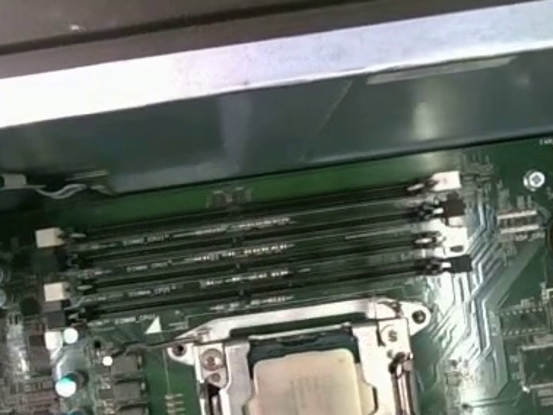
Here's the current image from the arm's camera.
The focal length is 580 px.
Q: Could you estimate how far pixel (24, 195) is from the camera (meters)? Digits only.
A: 0.201
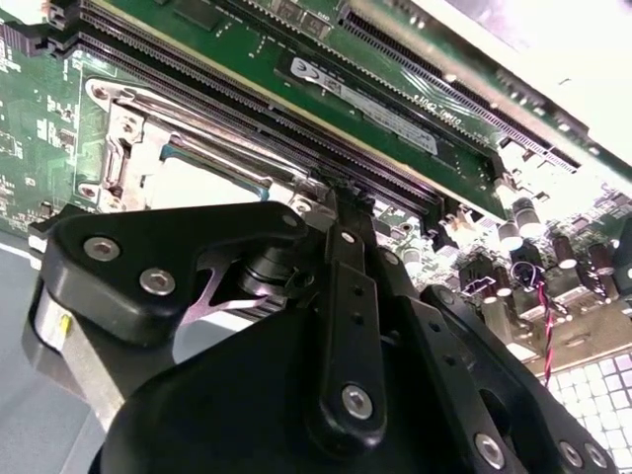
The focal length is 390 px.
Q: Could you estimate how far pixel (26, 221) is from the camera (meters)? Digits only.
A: 0.197
